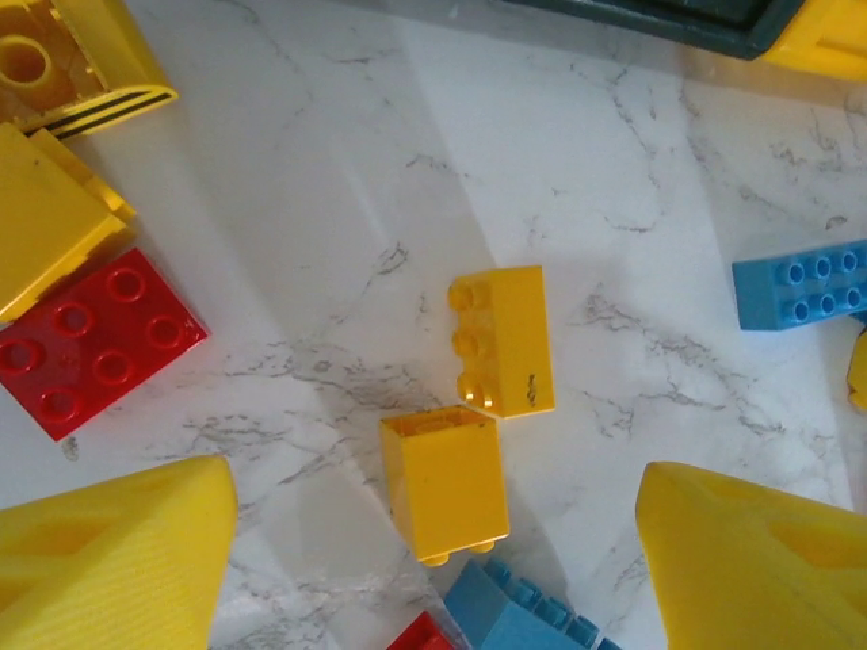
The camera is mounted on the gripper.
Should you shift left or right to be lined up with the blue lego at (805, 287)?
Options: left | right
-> right
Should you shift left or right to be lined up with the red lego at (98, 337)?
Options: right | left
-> left
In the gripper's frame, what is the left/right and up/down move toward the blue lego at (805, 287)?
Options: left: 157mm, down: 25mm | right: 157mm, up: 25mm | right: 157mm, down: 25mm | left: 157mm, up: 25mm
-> right: 157mm, down: 25mm
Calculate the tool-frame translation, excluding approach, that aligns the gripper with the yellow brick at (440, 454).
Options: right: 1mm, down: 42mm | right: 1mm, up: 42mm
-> right: 1mm, down: 42mm
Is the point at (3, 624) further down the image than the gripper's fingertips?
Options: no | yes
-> yes
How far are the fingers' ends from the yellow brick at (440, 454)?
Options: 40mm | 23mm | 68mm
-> 68mm
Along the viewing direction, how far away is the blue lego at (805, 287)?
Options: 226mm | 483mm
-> 226mm
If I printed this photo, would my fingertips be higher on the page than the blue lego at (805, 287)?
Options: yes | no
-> no
